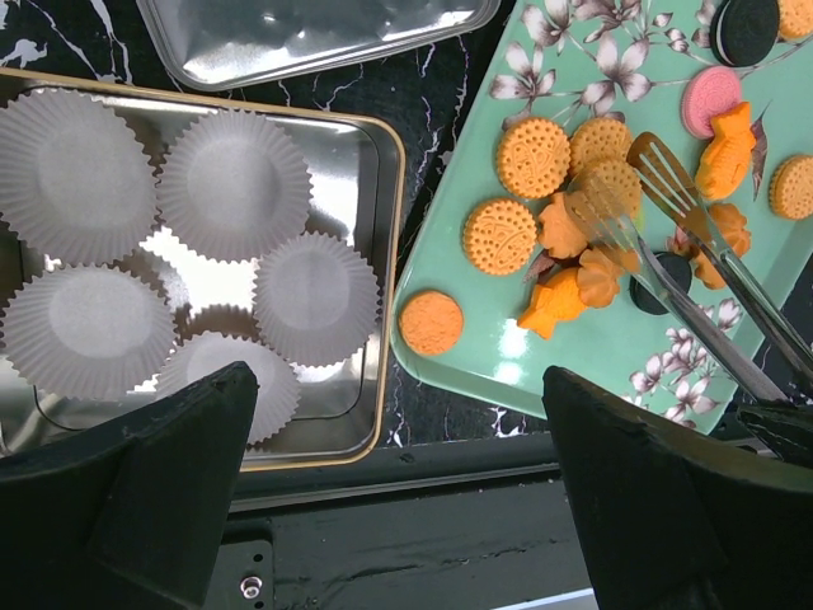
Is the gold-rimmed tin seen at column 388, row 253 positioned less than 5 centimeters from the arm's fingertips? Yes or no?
No
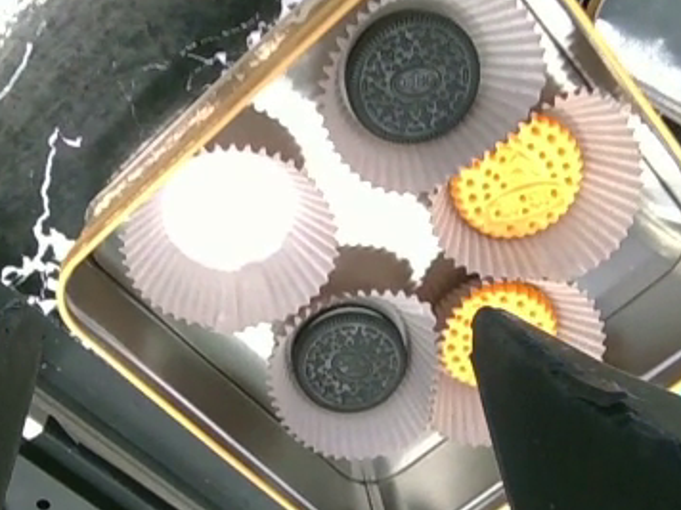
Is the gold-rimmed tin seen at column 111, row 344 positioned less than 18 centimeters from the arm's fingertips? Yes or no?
Yes
